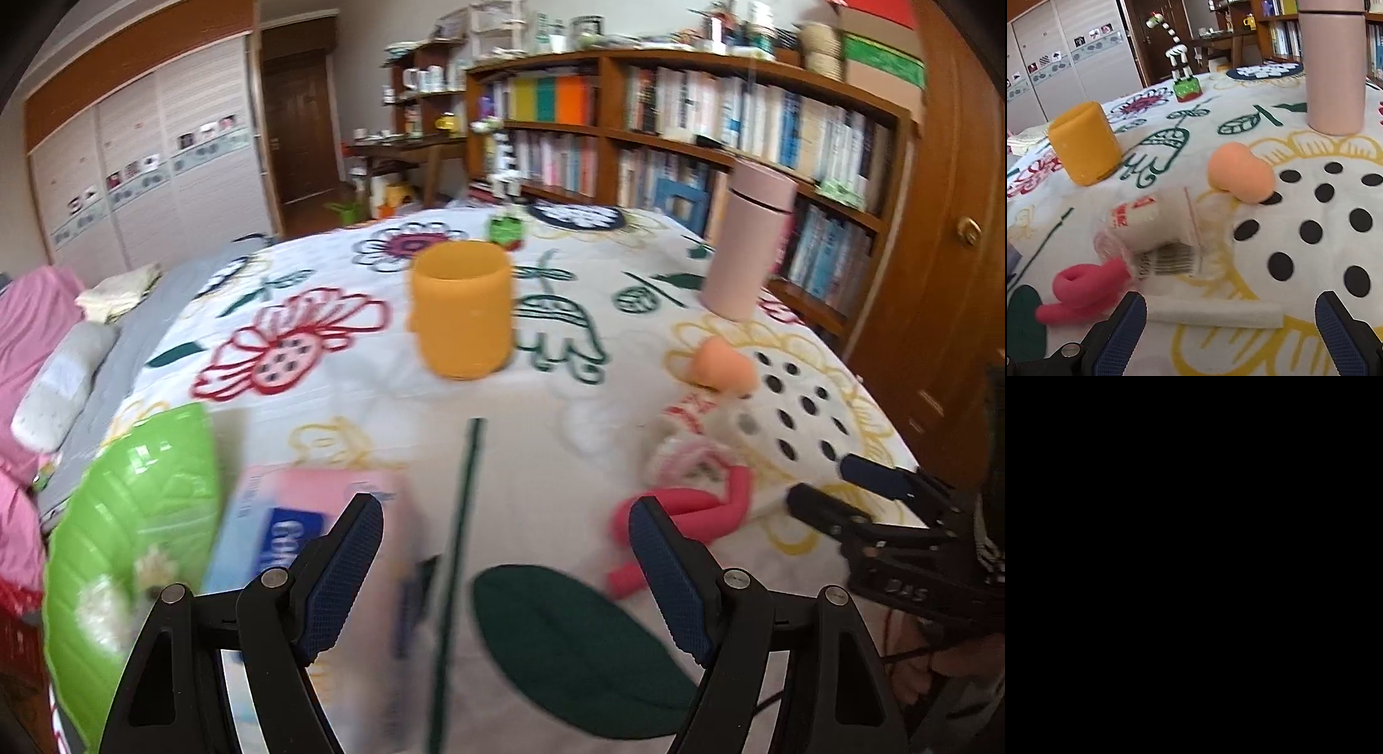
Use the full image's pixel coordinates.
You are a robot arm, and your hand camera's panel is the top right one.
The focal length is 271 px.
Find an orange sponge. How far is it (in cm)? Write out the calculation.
Pixel: (1239, 175)
Opposite edges: (1232, 195), (1252, 152)
Size in the image = √((1252 − 1232)² + (195 − 152)²) = 47 px
Physical size ≈ 3.5 cm
Depth = focal length × physical size / size in the image = 271 × 3.5 / 47 = 20.2 cm
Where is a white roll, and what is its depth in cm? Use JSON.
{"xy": [1148, 234], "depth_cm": 16.3}
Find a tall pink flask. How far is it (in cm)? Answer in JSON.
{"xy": [1334, 58], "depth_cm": 19.8}
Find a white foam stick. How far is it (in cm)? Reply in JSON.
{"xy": [1218, 315], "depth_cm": 14.3}
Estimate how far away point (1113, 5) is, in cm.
226.6
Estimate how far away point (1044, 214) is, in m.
0.260
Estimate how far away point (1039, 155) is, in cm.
44.0
